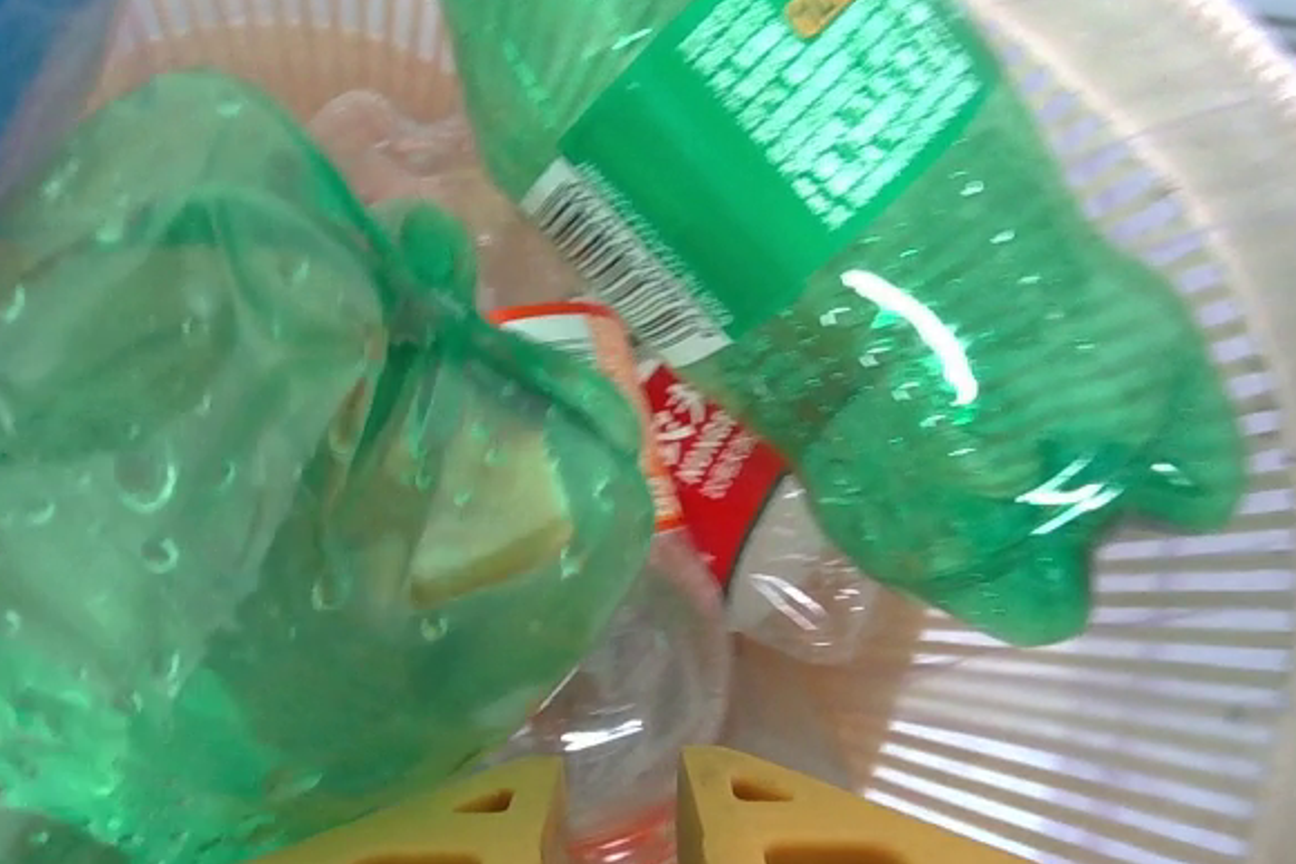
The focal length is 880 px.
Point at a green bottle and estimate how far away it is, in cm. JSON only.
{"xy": [765, 132], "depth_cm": 10.2}
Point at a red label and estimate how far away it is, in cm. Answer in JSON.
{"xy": [727, 472], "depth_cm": 17.1}
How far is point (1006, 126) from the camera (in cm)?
11.2
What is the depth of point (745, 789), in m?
0.081
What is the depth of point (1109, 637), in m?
0.157
